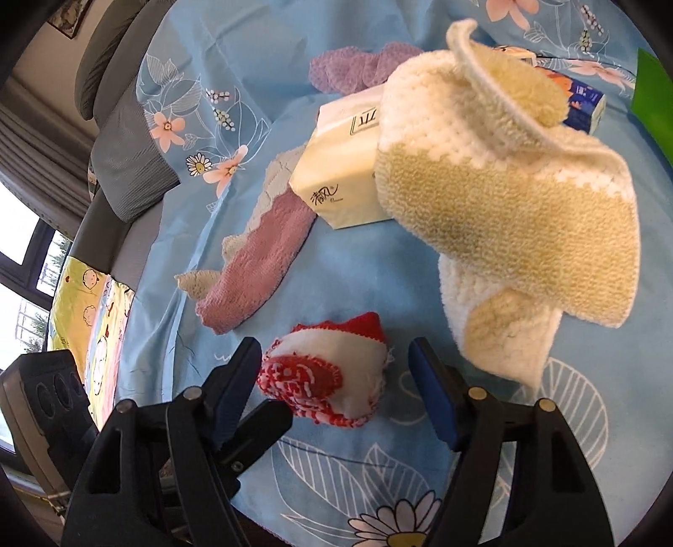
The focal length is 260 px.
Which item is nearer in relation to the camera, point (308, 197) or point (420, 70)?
point (420, 70)

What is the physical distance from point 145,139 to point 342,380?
1.982ft

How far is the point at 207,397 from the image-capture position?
7.2 cm

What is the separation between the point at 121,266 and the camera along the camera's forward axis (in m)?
0.556

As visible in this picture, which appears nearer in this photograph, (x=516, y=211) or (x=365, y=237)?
(x=516, y=211)

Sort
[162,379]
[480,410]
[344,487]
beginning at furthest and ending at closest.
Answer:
[162,379]
[344,487]
[480,410]

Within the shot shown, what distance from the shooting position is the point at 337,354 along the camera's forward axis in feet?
0.354

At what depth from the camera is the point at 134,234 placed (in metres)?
0.593

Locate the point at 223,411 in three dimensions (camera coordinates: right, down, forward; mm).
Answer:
(-38, 46, 72)

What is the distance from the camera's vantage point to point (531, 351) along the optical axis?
0.080 m

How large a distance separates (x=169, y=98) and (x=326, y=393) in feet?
1.751

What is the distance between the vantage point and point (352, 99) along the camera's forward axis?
0.141 m

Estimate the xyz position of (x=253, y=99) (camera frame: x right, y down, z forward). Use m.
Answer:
(-0.133, -0.278, 0.323)

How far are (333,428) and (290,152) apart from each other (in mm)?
270

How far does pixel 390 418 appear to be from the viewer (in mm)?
113

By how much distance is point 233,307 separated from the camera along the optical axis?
181 mm

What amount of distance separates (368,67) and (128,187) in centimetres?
70.2

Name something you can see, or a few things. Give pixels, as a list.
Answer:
- window (25,253)
- blue tissue pack (585,101)
